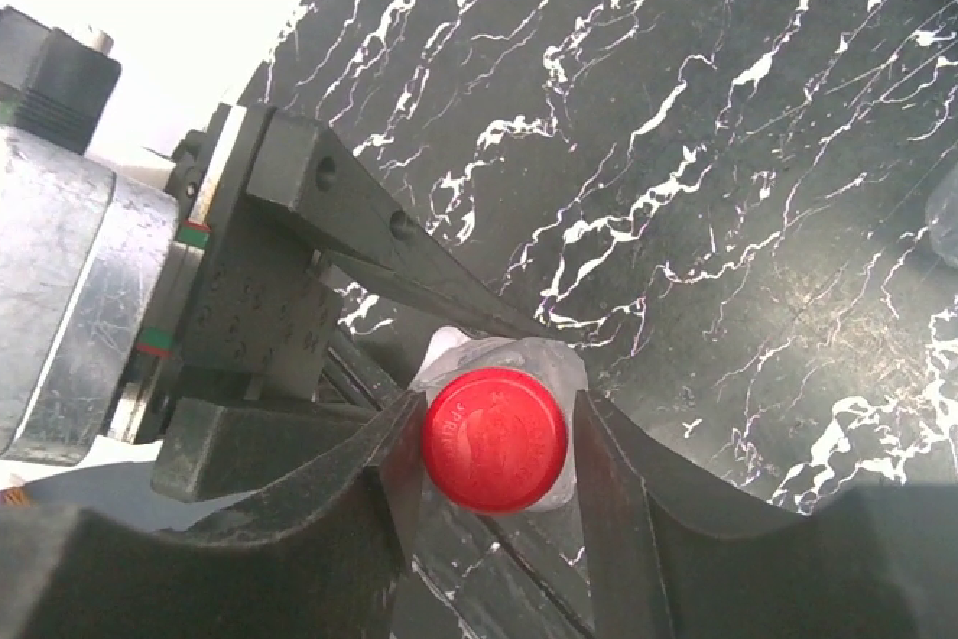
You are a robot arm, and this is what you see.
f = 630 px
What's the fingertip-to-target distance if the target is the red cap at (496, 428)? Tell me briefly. Something like 1.7 cm.
